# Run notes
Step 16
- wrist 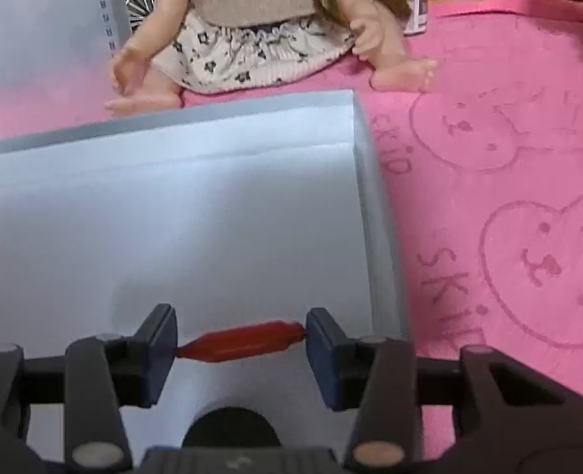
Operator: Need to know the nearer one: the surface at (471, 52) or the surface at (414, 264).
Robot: The surface at (414, 264).
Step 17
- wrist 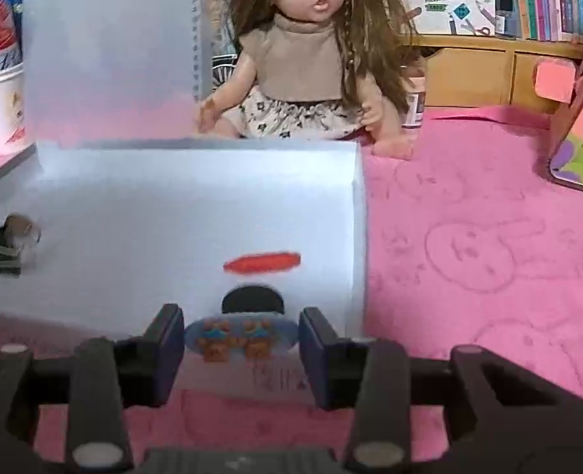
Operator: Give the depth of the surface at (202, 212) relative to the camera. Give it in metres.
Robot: 0.344 m.
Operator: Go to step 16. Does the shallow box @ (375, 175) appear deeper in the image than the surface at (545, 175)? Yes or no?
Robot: No.
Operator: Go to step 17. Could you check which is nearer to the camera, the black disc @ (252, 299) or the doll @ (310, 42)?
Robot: The black disc.
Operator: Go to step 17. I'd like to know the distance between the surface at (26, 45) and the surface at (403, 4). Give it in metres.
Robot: 0.426 m.
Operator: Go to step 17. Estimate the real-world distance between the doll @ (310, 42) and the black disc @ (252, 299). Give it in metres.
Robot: 0.276 m.
